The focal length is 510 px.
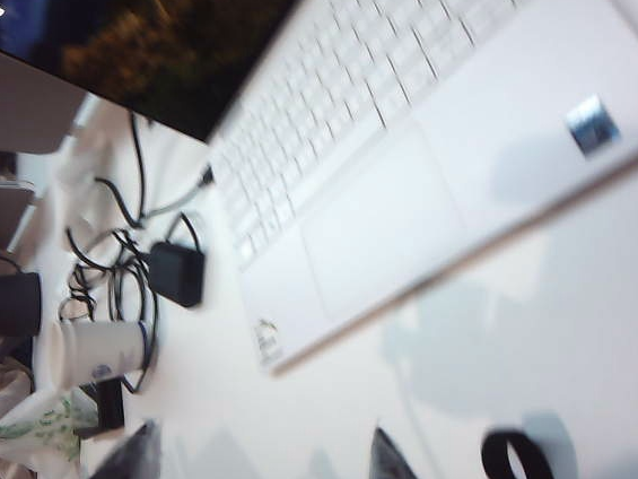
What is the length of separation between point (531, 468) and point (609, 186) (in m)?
0.113

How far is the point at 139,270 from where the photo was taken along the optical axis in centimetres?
60.5

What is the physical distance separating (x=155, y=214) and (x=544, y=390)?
0.461 m

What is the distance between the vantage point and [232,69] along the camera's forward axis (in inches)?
15.11

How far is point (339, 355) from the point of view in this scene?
12.13 inches

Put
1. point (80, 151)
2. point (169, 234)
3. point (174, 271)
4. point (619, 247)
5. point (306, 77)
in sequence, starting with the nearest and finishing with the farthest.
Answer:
point (619, 247), point (306, 77), point (174, 271), point (169, 234), point (80, 151)

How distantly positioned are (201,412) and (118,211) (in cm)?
33.2

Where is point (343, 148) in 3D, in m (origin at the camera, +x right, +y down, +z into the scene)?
(0.014, -0.053, 0.298)

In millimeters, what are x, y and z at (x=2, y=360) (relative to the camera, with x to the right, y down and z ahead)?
(-752, 289, 1218)

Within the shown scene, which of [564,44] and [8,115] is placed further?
[8,115]

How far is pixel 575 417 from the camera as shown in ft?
0.642

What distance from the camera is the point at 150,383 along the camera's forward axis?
0.575m

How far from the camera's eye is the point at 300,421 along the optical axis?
1.117ft

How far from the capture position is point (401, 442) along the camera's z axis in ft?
0.876

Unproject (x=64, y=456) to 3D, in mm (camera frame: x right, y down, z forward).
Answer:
(-411, 352, 831)

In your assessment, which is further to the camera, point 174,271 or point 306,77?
point 174,271

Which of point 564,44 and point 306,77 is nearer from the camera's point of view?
point 564,44

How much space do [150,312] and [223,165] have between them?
0.774 feet

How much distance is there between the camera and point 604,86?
18.4cm

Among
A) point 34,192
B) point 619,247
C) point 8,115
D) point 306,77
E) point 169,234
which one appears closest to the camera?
point 619,247

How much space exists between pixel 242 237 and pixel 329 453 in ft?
0.551

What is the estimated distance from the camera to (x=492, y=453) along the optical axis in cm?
22.0

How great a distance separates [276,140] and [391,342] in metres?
0.165
